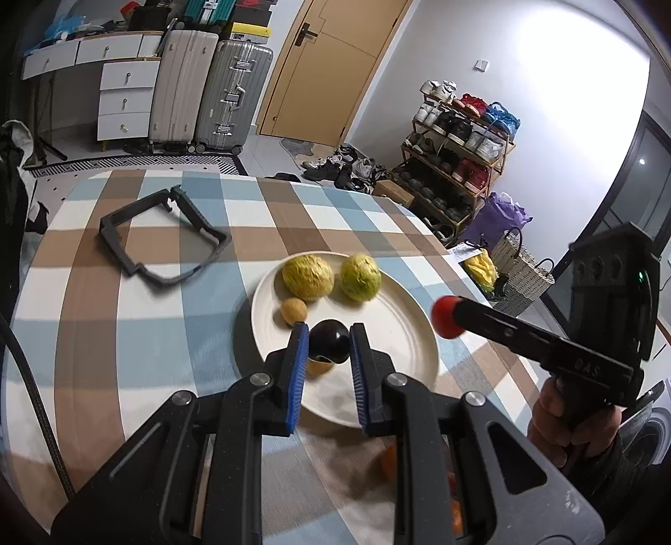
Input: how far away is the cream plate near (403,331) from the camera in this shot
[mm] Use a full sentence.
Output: Relative to the camera, the cream plate near (403,331) sits at a depth of 319 mm.
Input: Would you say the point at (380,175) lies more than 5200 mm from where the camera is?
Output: No
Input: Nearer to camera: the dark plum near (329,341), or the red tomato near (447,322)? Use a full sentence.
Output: In the comparison between the dark plum near (329,341) and the red tomato near (447,322), the closer to the camera is the dark plum.
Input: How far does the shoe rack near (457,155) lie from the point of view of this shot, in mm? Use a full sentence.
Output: The picture puts the shoe rack near (457,155) at a depth of 1635 mm.
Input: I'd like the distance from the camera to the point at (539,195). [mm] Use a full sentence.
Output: Measured from the camera, the point at (539,195) is 1391 mm away.
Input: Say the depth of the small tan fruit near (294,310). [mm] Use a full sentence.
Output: The z-distance from the camera to the small tan fruit near (294,310) is 255 mm.
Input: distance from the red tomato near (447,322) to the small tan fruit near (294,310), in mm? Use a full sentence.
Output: Going straight from the red tomato near (447,322) to the small tan fruit near (294,310) covers 146 mm.
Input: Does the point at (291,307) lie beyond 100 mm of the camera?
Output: Yes
